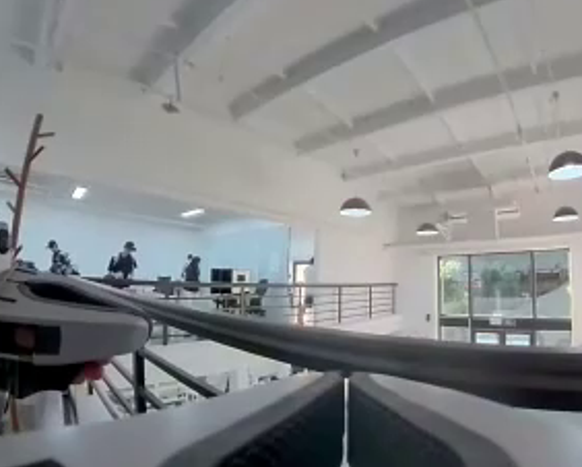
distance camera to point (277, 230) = 6.14 m
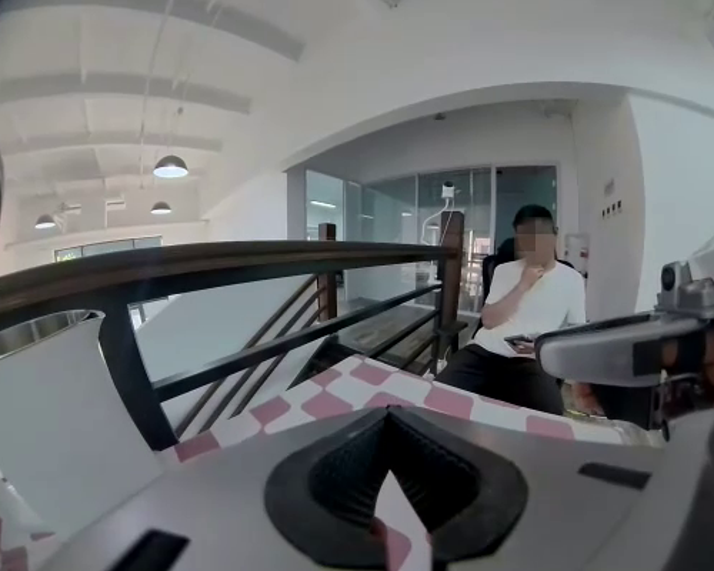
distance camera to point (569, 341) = 0.09 m
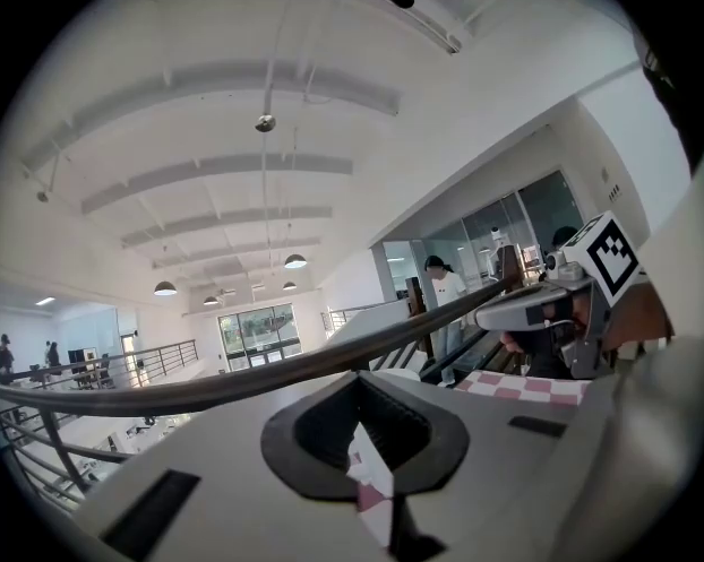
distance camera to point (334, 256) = 4.94 m
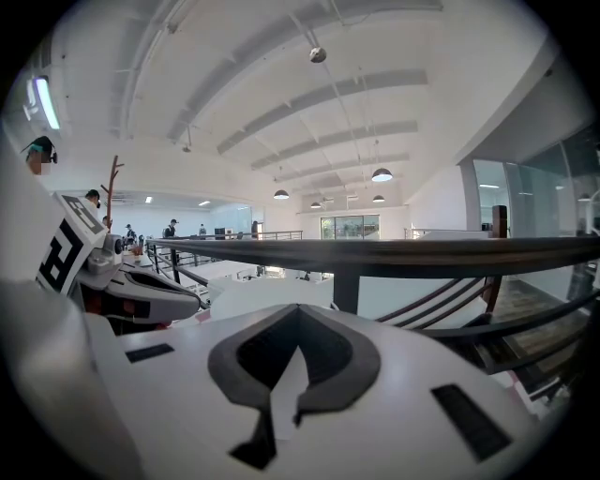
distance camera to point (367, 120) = 2.72 m
